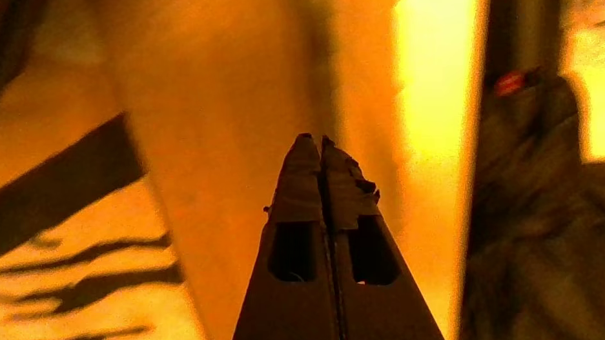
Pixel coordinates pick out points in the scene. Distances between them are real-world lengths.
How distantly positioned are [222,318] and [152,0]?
495 mm

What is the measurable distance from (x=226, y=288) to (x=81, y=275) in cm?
22.2

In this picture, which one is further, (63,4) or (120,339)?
(120,339)

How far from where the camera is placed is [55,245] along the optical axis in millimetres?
579

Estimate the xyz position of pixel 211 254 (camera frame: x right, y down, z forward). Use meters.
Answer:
(-0.142, 0.131, 0.631)

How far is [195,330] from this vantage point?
0.684 m

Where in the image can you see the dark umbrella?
[542, 231]

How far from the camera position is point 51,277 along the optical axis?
596 millimetres

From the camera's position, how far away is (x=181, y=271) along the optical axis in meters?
0.636

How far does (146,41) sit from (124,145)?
14.0 cm

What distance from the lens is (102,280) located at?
0.614 meters

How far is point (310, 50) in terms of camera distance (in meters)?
0.524

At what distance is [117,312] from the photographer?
0.637m

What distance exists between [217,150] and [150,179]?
0.104m

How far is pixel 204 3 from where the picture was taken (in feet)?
1.601

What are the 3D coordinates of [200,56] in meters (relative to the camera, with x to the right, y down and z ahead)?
(-0.128, -0.141, 0.509)
